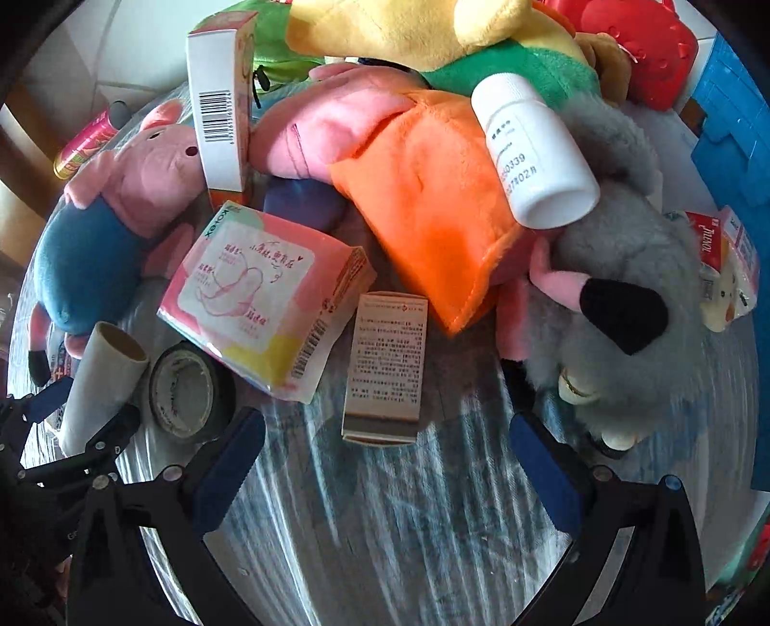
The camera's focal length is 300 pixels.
Query: Suppose a sound pulse were emitted from the camera. Which would it hit later, the pink pad pack @ (264,299) or the grey plush @ (625,233)?
Result: the pink pad pack
Query: Cutting a strip off one side of this photo to lose the grey plush @ (625,233) but keep the pink pad pack @ (264,299), which side should I cut, left or right?
Result: right
